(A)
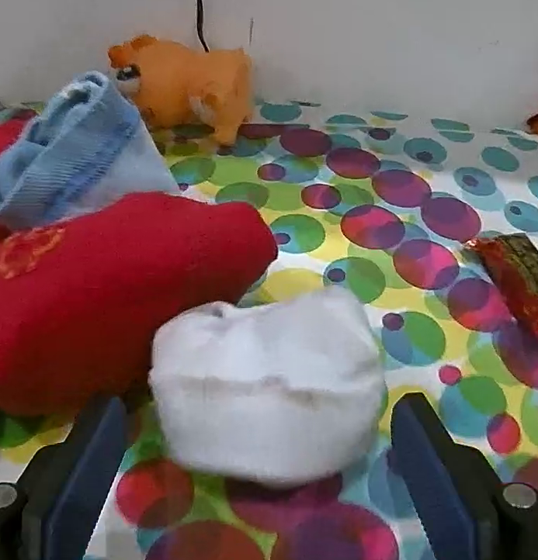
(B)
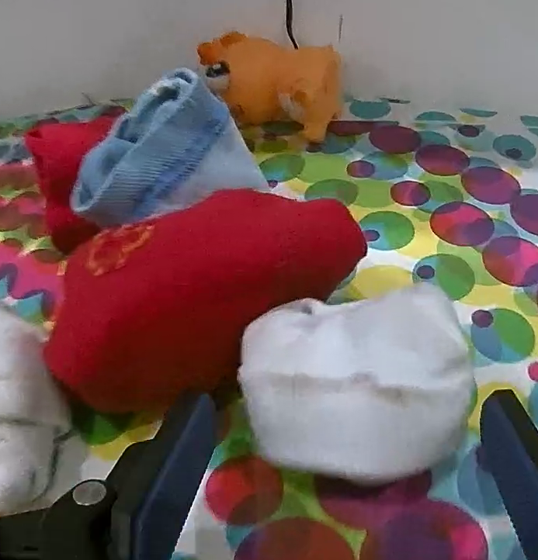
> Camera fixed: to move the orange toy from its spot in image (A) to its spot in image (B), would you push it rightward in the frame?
yes
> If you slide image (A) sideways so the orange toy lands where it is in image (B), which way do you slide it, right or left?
right
